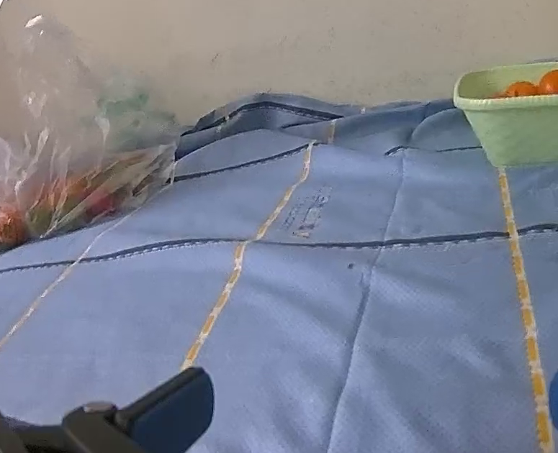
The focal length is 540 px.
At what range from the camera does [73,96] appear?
18.49 inches

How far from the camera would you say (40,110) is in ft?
1.476

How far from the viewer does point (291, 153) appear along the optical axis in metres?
0.467

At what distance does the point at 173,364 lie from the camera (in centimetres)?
24.5

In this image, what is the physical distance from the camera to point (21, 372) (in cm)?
27.4

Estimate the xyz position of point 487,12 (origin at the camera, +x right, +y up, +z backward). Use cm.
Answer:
(19.4, 21.2, -46.4)

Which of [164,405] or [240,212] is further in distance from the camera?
[240,212]

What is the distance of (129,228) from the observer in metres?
0.418

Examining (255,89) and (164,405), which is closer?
(164,405)

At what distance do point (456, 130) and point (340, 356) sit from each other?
302mm

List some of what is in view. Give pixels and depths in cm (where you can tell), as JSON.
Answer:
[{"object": "blue checked sheet", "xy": [375, 272], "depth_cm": 26.7}, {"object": "clear plastic bag", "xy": [47, 134]}]

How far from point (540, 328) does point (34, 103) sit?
0.445 meters

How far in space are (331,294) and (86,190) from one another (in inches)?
11.70

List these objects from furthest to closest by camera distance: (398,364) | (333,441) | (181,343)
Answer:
(181,343), (398,364), (333,441)

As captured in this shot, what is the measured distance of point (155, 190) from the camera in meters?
0.491

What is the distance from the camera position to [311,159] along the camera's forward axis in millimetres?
444

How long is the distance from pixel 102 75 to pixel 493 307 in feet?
1.376

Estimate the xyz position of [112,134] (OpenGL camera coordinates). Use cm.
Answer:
(-16.3, 8.8, -49.8)
